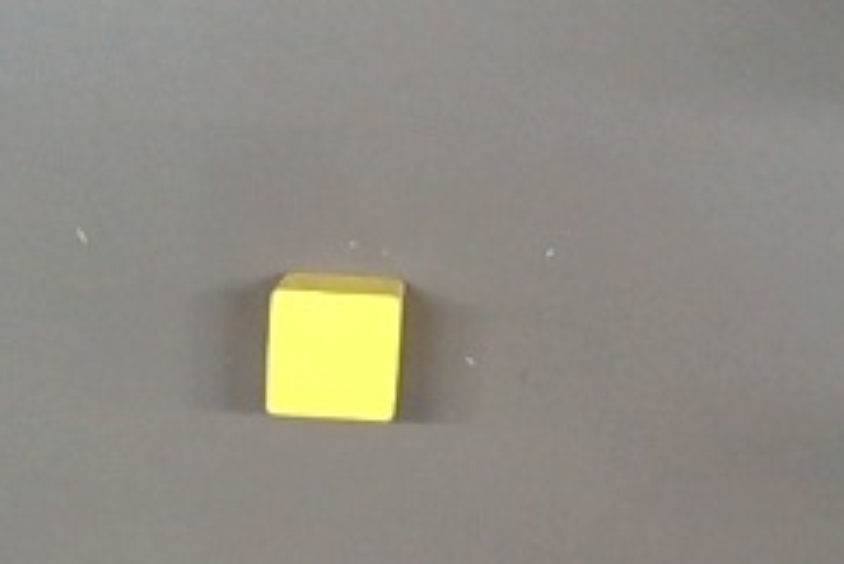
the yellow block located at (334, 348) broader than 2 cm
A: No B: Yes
B
